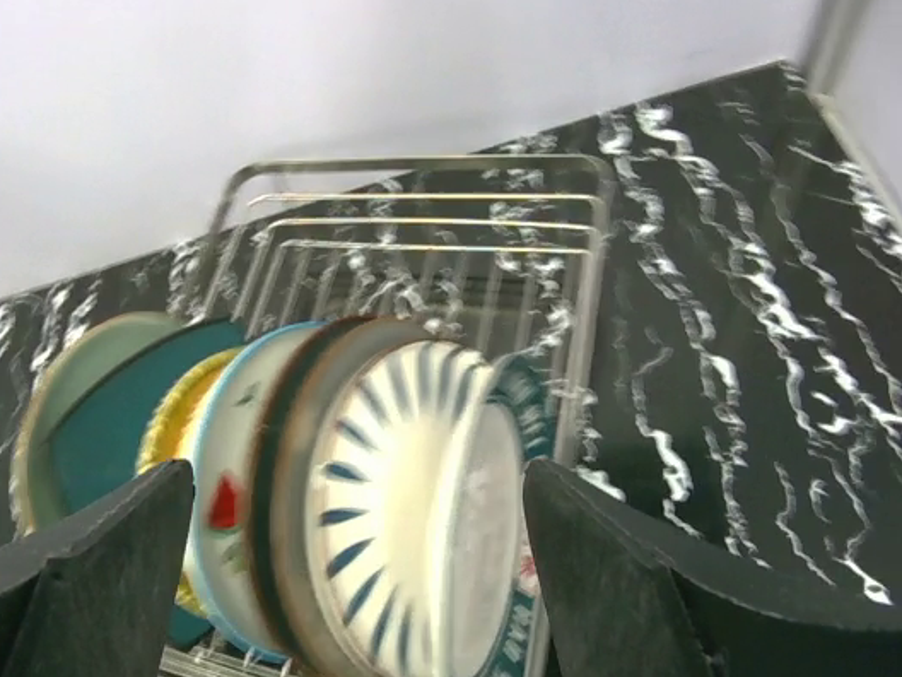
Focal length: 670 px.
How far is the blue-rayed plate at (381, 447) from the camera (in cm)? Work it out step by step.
Physical size ≈ 17.0 cm
Edges: (359, 649), (413, 345)
Size in pixels = √((413 - 359)² + (649 - 345)²) = 309 px
Depth = focal length · physical size / size in pixels = 670 · 17.0 / 309 = 36.9 cm
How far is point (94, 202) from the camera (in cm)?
65.2
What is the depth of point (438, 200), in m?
0.636
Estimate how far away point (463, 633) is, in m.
0.353
